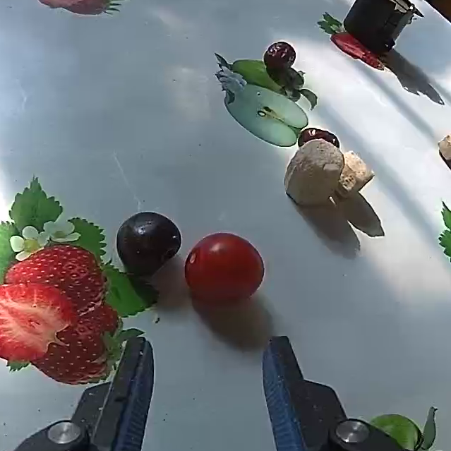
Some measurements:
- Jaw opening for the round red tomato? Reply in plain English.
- Probably around 32 mm.
